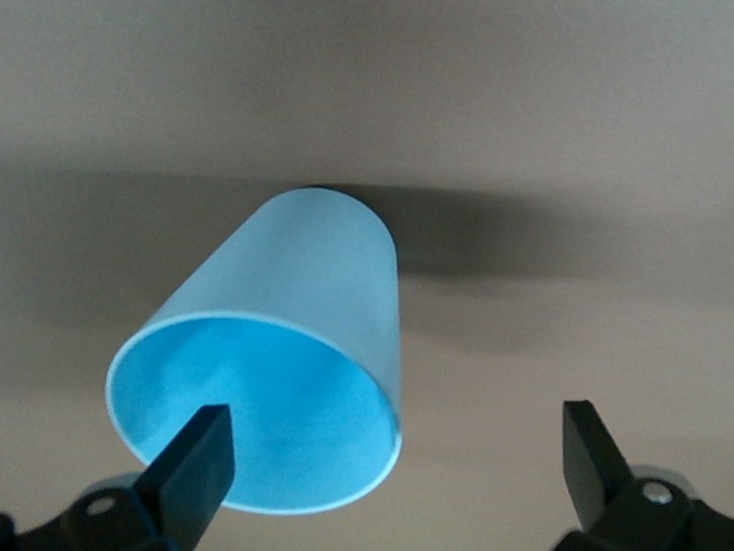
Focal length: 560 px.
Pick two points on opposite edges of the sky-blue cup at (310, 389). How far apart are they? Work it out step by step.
Real size ≈ 7.3 cm
Opposite edges: (194, 273), (389, 469)
Apparent size = √((389 − 194)² + (469 − 273)²) = 276 px
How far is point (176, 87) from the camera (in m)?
0.186
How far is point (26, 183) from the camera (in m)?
0.208
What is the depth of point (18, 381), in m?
0.262
